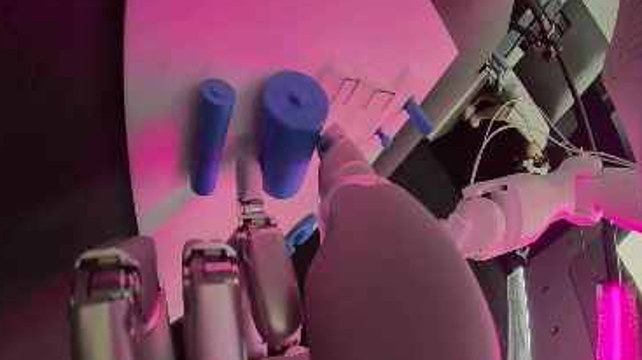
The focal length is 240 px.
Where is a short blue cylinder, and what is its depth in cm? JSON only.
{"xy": [216, 98], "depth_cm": 7.8}
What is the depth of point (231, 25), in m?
0.074
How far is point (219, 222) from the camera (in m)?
0.178
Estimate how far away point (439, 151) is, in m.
2.168
